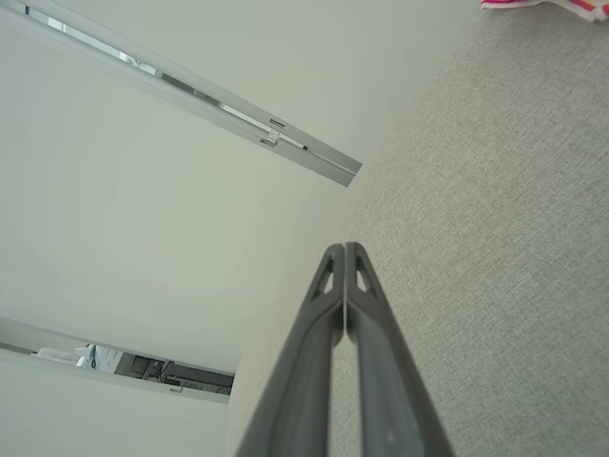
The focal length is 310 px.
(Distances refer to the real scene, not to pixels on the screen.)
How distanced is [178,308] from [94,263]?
29.5cm

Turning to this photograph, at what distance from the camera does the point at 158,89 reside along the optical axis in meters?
0.71

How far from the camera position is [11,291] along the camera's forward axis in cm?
108.2

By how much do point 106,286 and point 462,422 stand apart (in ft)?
3.80

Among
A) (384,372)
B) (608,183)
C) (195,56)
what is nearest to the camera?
(384,372)

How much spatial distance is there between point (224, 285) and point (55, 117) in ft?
2.04

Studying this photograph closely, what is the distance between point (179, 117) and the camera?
0.74 metres

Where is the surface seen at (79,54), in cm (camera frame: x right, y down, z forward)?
(-46.2, -35.8, 66.5)

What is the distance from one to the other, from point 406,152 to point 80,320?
1.30m

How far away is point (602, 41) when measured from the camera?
6.30 inches

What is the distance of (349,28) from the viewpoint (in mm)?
618

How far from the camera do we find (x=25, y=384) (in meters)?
0.95

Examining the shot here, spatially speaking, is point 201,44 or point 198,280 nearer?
point 201,44

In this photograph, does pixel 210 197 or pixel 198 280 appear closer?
pixel 210 197

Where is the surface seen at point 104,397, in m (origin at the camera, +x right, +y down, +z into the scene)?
(-0.588, 0.500, 0.961)

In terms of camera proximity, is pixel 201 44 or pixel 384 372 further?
pixel 201 44

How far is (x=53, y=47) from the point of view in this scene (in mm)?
657

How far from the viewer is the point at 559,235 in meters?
0.15

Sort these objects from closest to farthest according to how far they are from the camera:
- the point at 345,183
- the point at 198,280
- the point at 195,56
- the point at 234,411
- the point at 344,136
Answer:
the point at 234,411
the point at 195,56
the point at 344,136
the point at 345,183
the point at 198,280

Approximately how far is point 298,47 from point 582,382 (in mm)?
695

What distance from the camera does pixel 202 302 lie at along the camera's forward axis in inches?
43.58

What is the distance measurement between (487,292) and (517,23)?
0.23m

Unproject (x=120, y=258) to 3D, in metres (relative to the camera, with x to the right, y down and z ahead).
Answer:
(-0.553, 0.091, 0.992)
